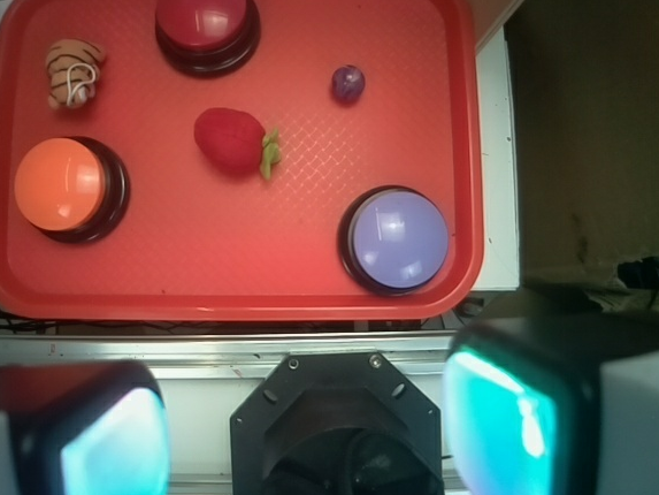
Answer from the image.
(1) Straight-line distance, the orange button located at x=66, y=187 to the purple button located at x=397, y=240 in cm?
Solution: 22.4
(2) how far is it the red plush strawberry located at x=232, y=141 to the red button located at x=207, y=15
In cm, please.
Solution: 9.0
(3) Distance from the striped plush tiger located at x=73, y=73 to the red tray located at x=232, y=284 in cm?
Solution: 19.3
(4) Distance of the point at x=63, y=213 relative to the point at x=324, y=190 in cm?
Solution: 18.2
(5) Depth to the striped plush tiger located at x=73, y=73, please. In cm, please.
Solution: 25.2
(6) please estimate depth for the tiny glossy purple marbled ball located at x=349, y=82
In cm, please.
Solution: 27.7
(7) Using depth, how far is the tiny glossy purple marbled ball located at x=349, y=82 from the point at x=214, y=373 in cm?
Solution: 23.6
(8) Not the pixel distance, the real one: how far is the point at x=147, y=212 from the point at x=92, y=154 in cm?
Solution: 5.4
